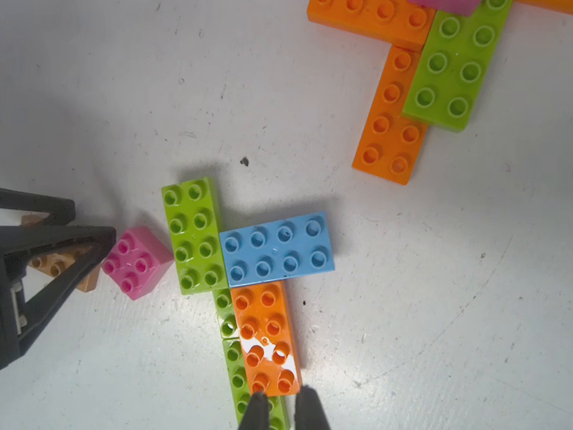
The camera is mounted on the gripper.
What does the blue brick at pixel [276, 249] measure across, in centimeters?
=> Looks like 3.1cm.
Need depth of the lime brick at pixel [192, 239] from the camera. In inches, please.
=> Its depth is about 8.0in.
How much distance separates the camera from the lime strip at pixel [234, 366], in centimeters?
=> The camera is 20.9cm from the lime strip at pixel [234, 366].
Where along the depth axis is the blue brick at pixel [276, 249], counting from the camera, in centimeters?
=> Its depth is about 19.0cm.
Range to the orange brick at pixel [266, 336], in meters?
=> It's about 0.196m away.
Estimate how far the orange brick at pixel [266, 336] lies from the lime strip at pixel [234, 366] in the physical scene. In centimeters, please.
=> Roughly 3.2cm.
